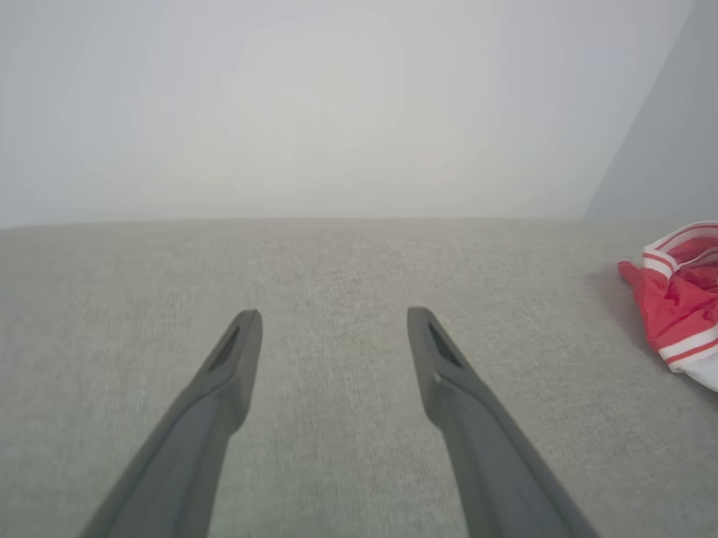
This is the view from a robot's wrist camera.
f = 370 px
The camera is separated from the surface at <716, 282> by 10.9 inches.
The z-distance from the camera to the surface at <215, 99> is 17.3 inches.
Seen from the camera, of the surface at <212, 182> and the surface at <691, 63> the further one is the surface at <691, 63>.
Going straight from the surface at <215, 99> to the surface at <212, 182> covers 4.4 inches.
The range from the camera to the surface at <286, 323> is 9.5 inches.
